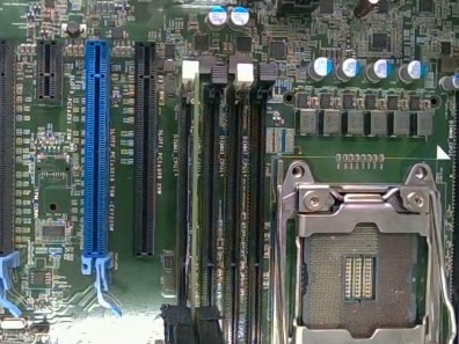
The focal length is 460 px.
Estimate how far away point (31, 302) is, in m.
0.200
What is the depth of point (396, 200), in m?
0.202
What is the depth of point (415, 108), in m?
0.204
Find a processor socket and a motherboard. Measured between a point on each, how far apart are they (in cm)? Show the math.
Processor socket: pixel (361, 293), depth ≈ 20.3 cm
Motherboard: pixel (87, 140), depth ≈ 19.4 cm
Gap across the image ≈ 13.8 cm
Depth gap = 20.3 - 19.4 = 0.9 cm
Total distance = sqrt(gap across the image^2 + depth gap^2) = sqrt(13.8^2 + 0.9^2) = 13.8 cm
